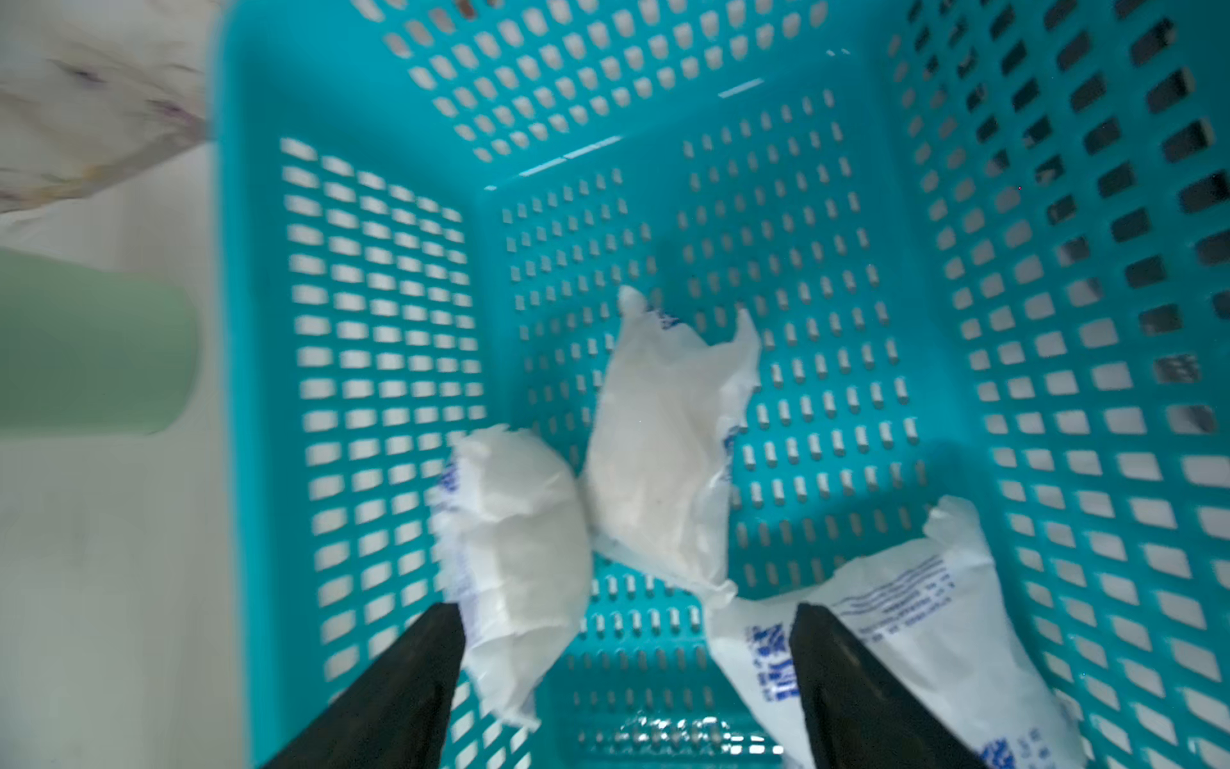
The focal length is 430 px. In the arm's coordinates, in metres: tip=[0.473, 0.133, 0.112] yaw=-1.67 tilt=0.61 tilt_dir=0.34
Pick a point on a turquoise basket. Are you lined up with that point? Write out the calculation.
Turquoise basket: at (937, 180)
Where the gripper would land if lowered straight down: (676, 542)
Gap right in the picture ≈ 0.095 m
Gap up in the picture ≈ 0.126 m
Picture right, in the arm's axes = (cos(yaw), sin(yaw)) = (cos(-1.67), sin(-1.67)) = (-0.099, -0.995)
Picture up, in the arm's axes = (-sin(yaw), cos(yaw)) = (0.995, -0.099)
Move = gap right × picture right + gap up × picture up = 0.095 × (-0.099, -0.995) + 0.126 × (0.995, -0.099) = (0.116, -0.107) m
Target = tip + move = (0.473, 0.133) + (0.116, -0.107) = (0.589, 0.026) m
Length of the move = √(0.116² + (-0.107)²) = 0.158 m
Lined up (within 0.02 m)? 0.158 ≥ 0.02, so no
